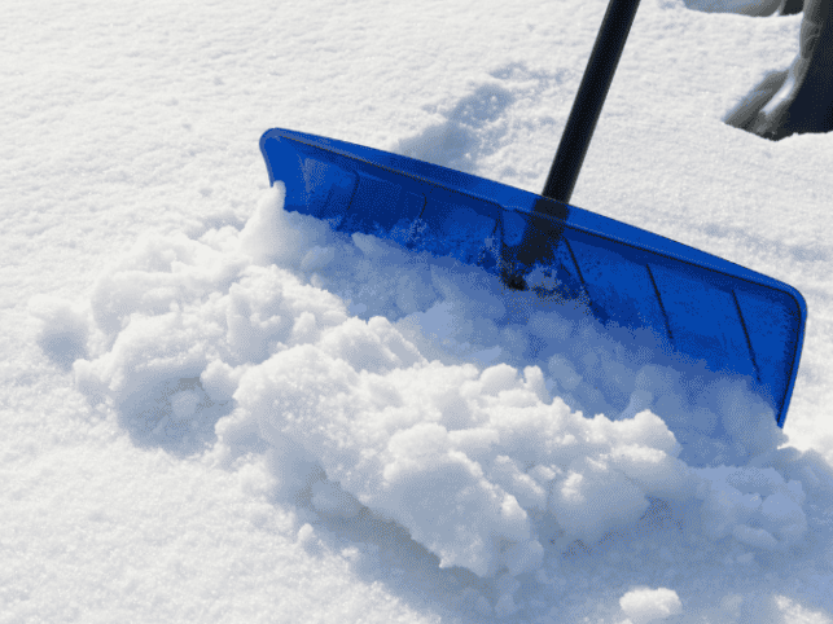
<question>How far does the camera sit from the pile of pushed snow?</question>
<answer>~38.9 inches</answer>
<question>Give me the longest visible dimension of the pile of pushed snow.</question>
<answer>~28.5 inches</answer>
